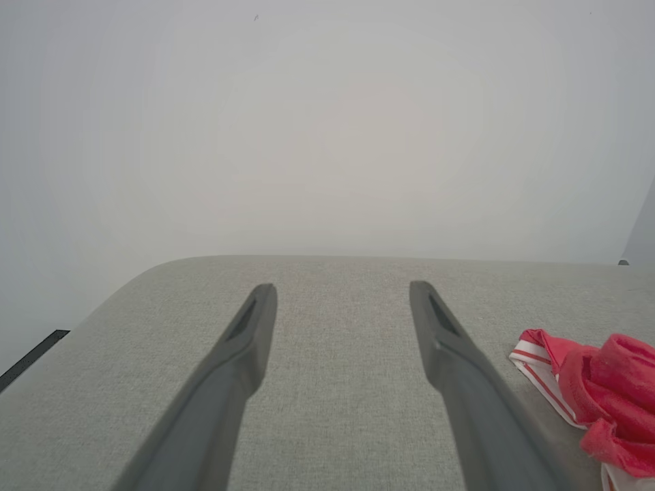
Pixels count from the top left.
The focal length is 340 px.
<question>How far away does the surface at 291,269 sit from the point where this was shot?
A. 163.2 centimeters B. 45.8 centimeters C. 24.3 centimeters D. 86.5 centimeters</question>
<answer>B. 45.8 centimeters</answer>
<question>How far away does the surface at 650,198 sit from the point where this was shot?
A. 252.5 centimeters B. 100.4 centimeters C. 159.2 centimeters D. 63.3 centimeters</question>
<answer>D. 63.3 centimeters</answer>
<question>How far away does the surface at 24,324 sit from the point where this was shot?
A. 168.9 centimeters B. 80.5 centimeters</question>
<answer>B. 80.5 centimeters</answer>
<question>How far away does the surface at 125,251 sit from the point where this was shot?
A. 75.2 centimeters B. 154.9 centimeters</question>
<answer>A. 75.2 centimeters</answer>
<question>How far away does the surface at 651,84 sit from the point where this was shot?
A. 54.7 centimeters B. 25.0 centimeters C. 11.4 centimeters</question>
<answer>A. 54.7 centimeters</answer>
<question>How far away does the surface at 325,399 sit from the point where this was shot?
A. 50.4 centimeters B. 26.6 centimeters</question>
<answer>B. 26.6 centimeters</answer>
